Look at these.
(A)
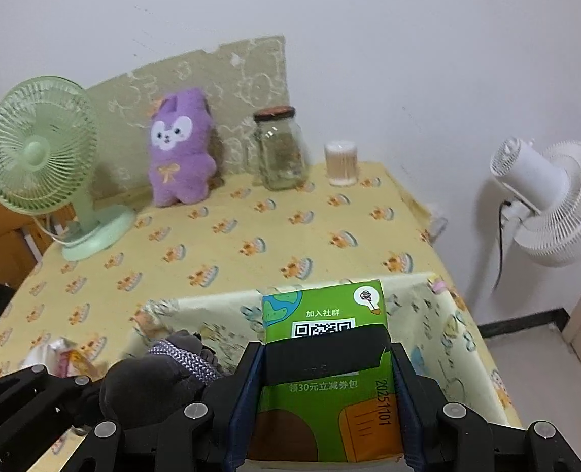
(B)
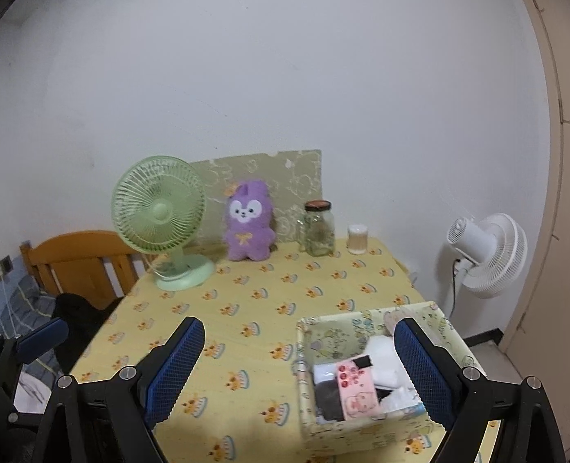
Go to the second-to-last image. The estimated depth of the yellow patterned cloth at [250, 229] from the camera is 17.8in.
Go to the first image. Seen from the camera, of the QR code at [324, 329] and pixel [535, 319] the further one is pixel [535, 319].
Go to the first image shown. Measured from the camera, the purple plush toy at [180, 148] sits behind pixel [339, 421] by 17.5in.
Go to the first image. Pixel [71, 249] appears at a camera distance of 18.7in.
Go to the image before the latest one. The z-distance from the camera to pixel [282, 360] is 4.1in.
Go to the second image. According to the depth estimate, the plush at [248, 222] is 26.3in from the camera.
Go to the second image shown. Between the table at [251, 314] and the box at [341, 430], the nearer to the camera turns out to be the box.
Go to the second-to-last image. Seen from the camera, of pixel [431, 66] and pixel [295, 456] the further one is pixel [431, 66].
